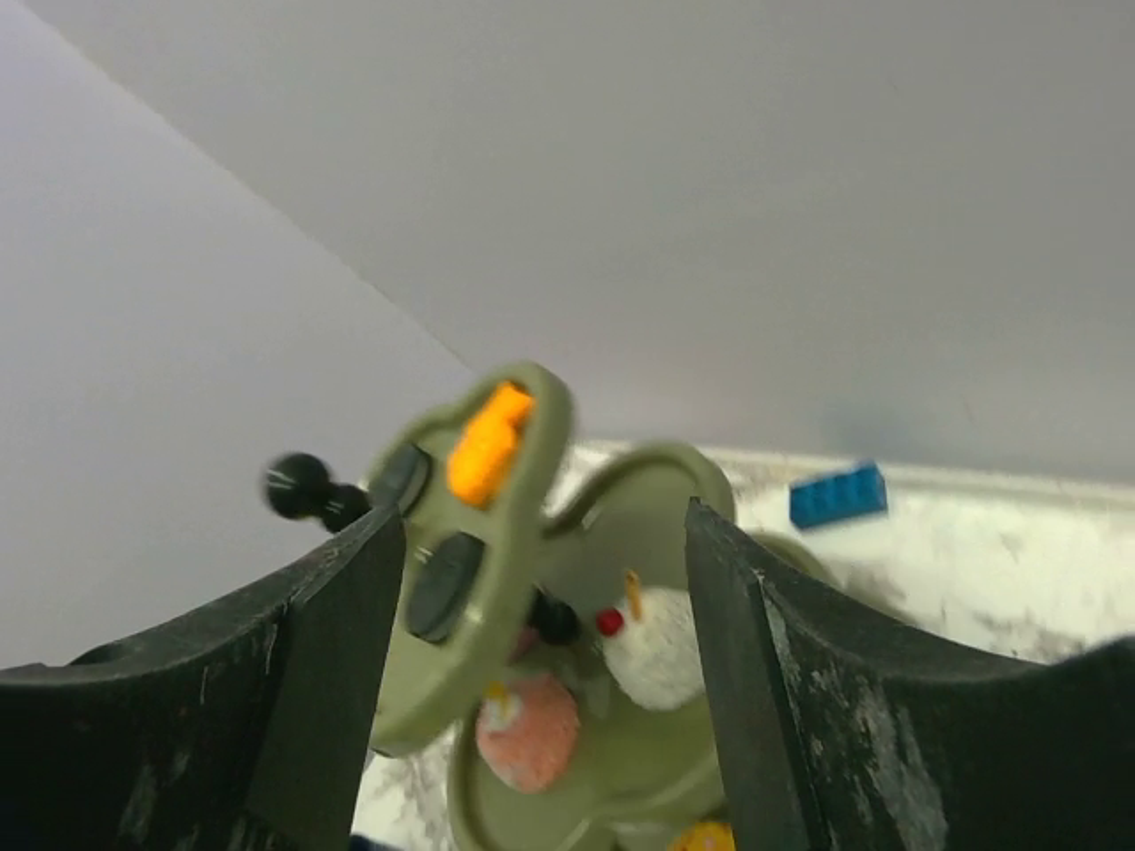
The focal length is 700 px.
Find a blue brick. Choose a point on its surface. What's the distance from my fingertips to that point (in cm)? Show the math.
Where the fingertips would meet: at (543, 521), depth ≈ 14.9 cm
Blue brick: at (837, 499), depth ≈ 48.4 cm
Ahead = object depth − fingertip depth = 48.4 − 14.9 = 33.5 cm
Right of the fingertips ≈ 19.1 cm
Down from the fingertips ≈ 2.9 cm
Total distance = √(ahead² + right² + down²) = √(33.5² + 19.1² + 2.9²) = 38.7 cm
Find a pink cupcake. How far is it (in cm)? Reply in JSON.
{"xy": [525, 727], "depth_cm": 34.8}
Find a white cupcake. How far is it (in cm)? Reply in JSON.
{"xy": [648, 649], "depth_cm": 31.4}
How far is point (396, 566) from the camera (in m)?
0.141
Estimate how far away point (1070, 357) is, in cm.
31.7
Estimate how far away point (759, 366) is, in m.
0.469
